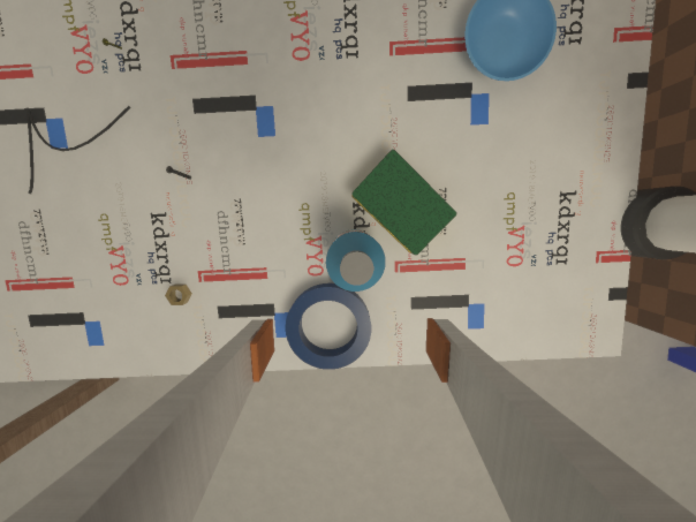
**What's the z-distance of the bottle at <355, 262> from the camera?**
about 27 cm

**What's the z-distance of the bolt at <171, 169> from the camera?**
about 38 cm

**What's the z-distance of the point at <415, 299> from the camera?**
about 41 cm

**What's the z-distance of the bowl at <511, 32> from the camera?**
about 36 cm

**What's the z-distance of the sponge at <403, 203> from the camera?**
about 35 cm

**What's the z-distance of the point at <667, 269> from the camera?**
about 50 cm

